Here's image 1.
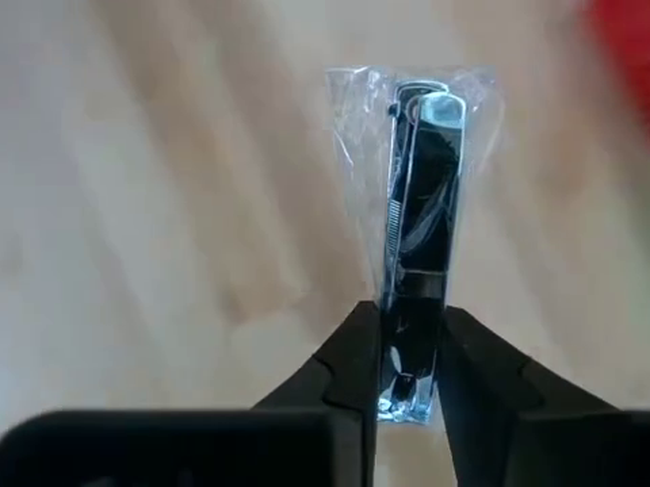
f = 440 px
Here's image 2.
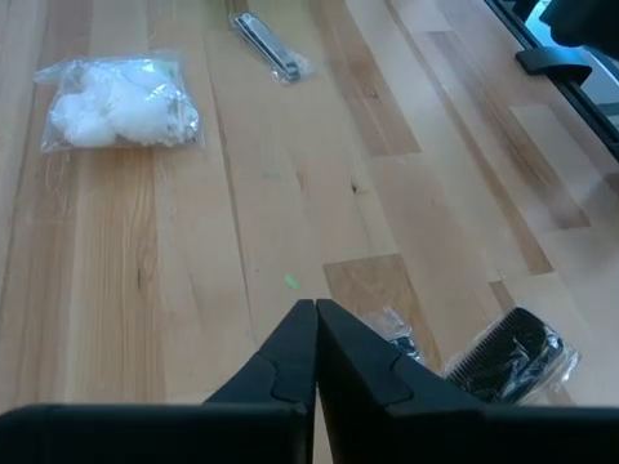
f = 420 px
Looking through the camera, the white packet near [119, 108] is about 9 inches away.
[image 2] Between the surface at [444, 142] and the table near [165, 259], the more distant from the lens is the surface at [444, 142].
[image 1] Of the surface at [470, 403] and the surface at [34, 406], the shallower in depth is the surface at [470, 403].
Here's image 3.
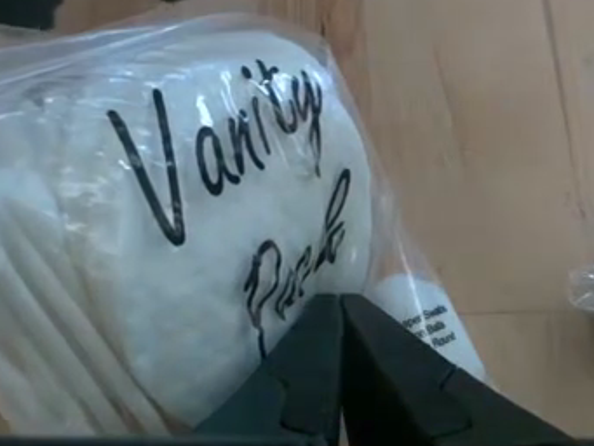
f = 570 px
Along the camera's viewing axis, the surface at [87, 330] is 4 inches out.
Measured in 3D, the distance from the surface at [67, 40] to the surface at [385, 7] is 3 inches.
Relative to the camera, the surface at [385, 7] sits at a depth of 5 inches.
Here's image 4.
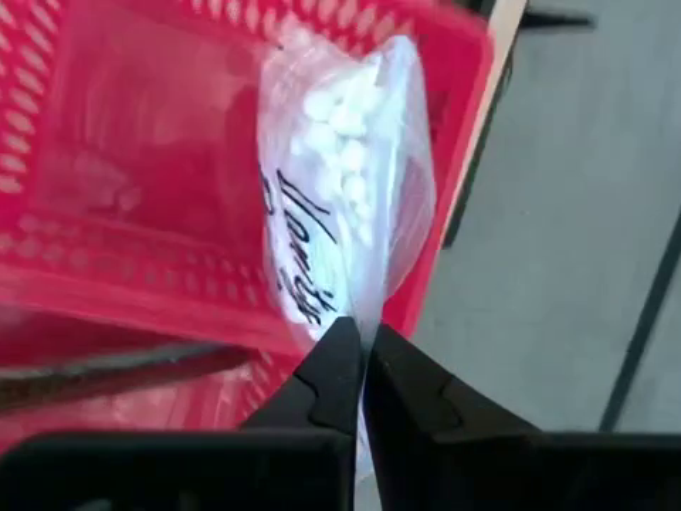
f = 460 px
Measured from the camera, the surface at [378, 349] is 3 inches away.
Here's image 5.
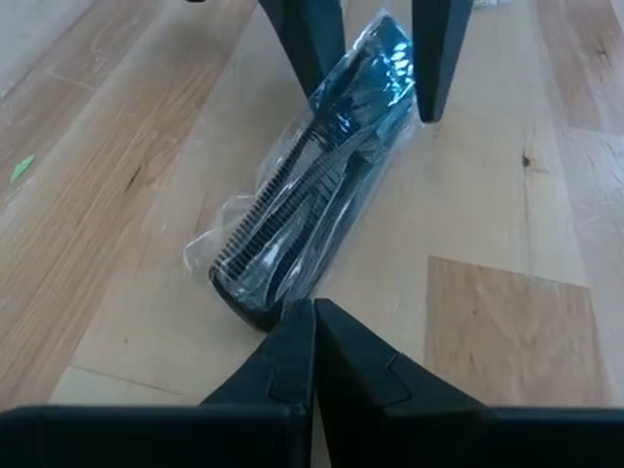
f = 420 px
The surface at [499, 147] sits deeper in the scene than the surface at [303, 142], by 1 inch.
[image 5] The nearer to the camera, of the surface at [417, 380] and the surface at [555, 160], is the surface at [417, 380].
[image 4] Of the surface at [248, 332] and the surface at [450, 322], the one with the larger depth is the surface at [450, 322].
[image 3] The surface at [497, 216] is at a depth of 5 inches.
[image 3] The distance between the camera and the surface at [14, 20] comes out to 3 inches.
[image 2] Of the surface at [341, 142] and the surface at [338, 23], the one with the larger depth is the surface at [338, 23].
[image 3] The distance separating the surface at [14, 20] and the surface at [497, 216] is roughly 4 inches.
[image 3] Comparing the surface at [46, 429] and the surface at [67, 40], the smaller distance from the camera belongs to the surface at [46, 429].
